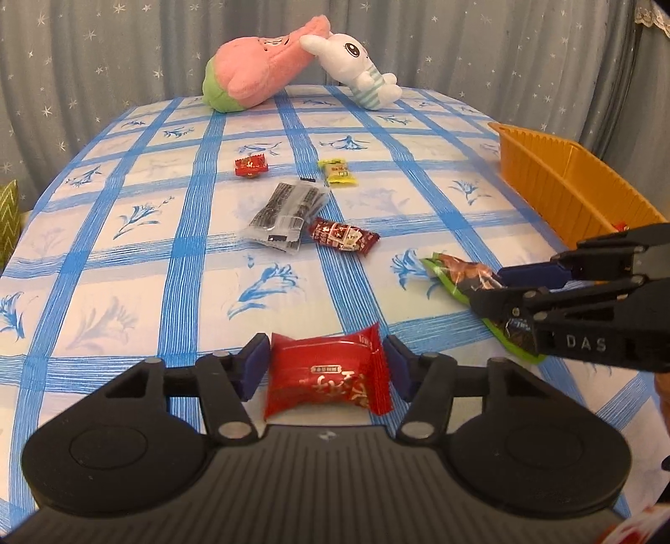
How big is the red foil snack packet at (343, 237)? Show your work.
Real size ≈ 4.9 cm
Opposite edges: (309, 228), (373, 245)
Size in the image = √((373 - 309)² + (245 - 228)²) = 66 px
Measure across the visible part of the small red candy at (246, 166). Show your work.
Real size ≈ 3.3 cm
Opposite edges: (234, 170), (266, 162)
Size in the image = √((266 - 234)² + (170 - 162)²) = 33 px
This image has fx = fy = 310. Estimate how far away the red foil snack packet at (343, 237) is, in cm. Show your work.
Distance = focal length · real size / size in the image = 310 · 4.9 / 66 = 23.0 cm
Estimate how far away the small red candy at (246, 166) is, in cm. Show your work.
Distance = focal length · real size / size in the image = 310 · 3.3 / 33 = 31.0 cm
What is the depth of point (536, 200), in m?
0.291
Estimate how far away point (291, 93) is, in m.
0.566
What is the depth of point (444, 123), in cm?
49.1
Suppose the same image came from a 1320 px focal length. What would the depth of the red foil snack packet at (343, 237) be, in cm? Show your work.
Distance = focal length · real size / size in the image = 1320 · 4.9 / 66 = 98.0 cm
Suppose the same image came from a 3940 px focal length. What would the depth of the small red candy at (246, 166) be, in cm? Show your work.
Distance = focal length · real size / size in the image = 3940 · 3.3 / 33 = 394.0 cm
